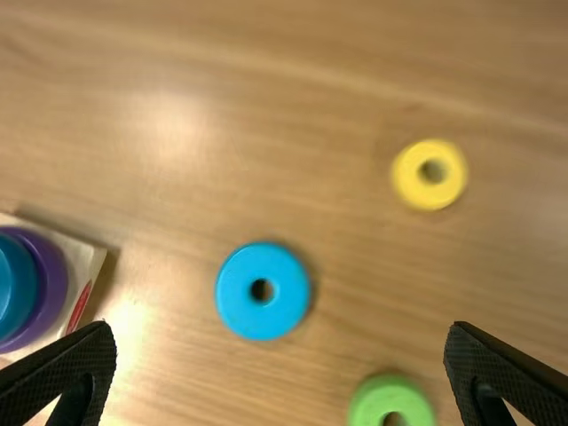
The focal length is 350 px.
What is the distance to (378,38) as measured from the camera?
263 mm

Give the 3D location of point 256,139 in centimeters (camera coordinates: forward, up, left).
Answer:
(25.4, 5.5, 1.6)

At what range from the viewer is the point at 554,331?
230mm

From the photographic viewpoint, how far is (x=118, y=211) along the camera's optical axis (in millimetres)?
248

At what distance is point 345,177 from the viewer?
0.814 feet

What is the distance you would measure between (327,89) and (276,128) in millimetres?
49

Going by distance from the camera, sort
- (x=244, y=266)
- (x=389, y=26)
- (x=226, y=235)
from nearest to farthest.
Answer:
(x=244, y=266), (x=226, y=235), (x=389, y=26)

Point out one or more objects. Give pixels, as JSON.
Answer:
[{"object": "light blue ring", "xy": [235, 297]}]

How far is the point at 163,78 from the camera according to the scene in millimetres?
263

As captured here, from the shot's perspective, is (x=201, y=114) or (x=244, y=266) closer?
(x=244, y=266)

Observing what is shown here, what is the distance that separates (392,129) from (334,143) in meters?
0.045

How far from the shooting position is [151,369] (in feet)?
0.760

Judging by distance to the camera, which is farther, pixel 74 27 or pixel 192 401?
pixel 74 27

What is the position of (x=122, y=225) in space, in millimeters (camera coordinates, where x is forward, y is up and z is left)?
(247, -8, 112)

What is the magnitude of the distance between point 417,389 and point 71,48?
14.06 inches

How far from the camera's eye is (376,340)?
231 millimetres

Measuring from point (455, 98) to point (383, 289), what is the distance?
15.3 centimetres

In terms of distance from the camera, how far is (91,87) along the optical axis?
0.862ft
